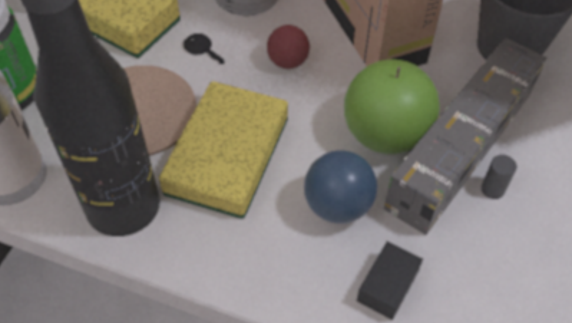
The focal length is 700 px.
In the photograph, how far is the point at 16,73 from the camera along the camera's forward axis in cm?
57.8

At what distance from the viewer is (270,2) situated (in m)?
0.678

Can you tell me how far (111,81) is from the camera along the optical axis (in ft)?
1.405

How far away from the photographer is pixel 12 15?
565mm

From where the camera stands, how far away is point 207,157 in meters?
0.554

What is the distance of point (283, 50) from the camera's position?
2.017ft

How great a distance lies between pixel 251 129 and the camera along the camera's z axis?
57.0cm

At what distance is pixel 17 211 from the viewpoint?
0.553 metres

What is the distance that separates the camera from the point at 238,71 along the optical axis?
25.31 inches
